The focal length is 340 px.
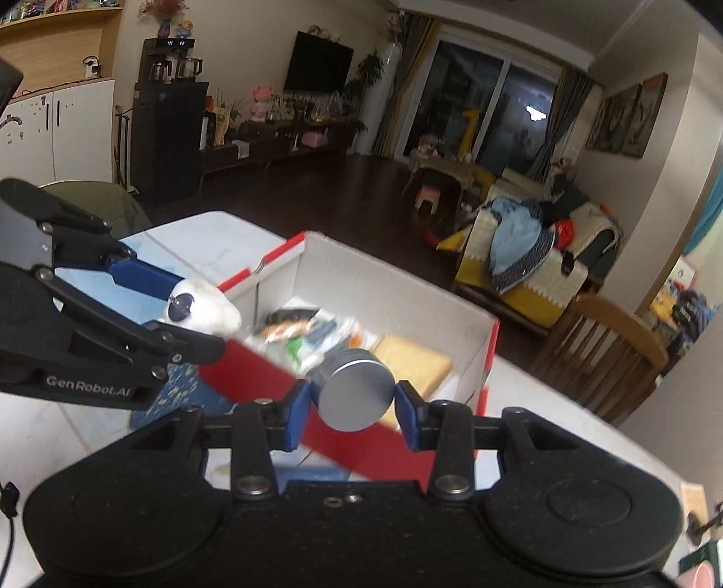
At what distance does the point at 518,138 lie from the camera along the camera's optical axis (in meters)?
3.745

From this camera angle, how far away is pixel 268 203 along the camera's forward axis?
97.41 inches

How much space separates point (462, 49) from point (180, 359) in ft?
16.735

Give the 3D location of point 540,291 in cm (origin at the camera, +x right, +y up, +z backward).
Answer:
(103.1, 9.7, -166.6)

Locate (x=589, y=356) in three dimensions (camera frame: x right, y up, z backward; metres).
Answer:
(0.772, -0.158, -0.900)

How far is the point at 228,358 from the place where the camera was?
0.291m

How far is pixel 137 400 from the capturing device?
10.9 centimetres

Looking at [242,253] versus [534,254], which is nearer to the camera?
[242,253]

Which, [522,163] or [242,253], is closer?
[242,253]

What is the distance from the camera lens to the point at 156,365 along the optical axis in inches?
4.65

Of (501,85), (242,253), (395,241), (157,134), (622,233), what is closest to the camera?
(242,253)

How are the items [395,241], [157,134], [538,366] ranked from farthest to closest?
[395,241] → [157,134] → [538,366]

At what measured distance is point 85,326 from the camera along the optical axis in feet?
0.290

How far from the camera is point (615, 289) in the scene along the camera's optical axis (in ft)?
5.007

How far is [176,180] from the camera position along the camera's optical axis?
210.4cm

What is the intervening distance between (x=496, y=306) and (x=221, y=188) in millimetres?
2274

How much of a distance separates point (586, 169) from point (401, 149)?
2656mm

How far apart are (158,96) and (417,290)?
86.86 inches

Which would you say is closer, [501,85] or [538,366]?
[538,366]

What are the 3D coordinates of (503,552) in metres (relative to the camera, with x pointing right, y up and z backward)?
(0.023, -0.038, -0.039)

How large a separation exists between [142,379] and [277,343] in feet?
0.823

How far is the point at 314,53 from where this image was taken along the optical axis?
287.5 centimetres

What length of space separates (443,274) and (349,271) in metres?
1.889
